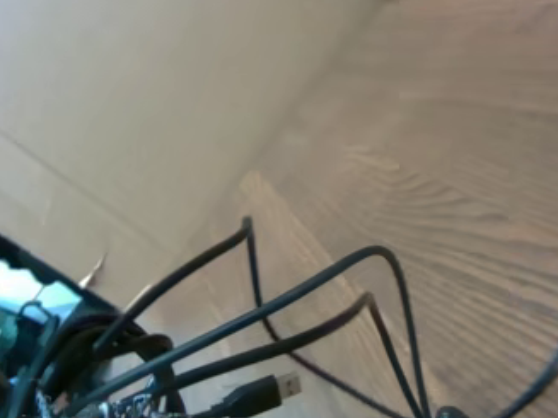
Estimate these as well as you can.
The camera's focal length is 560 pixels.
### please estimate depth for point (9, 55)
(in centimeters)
90.9 cm

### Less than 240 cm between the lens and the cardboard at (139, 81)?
yes

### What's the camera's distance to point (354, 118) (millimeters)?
770 mm

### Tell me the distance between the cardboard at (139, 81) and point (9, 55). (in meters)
0.206 m

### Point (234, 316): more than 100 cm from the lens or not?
no

